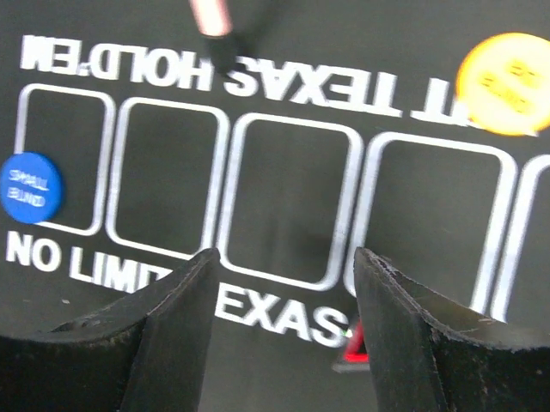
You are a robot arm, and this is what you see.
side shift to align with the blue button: 17cm to the left
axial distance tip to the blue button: 11cm
